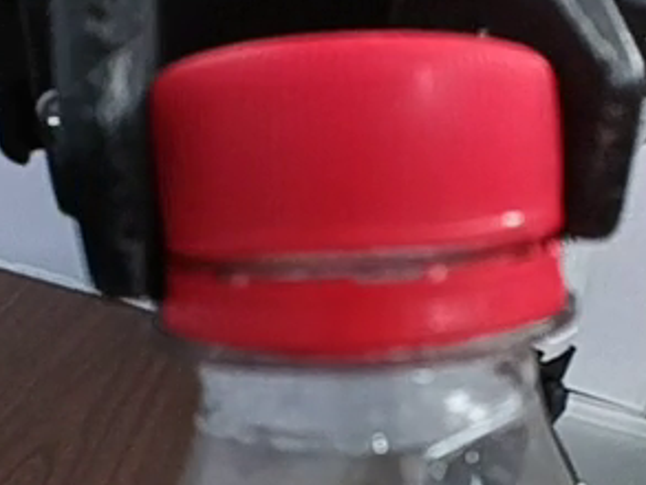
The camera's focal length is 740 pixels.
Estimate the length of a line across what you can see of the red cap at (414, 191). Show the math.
Physical size ≈ 2.8 cm
Endpoints: (164, 206), (560, 183)
Size in the image = sqrt((560 - 164)^2 + (206 - 183)^2) = 397 px
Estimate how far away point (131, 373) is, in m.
0.609
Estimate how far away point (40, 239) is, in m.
0.737
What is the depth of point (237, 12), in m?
0.105
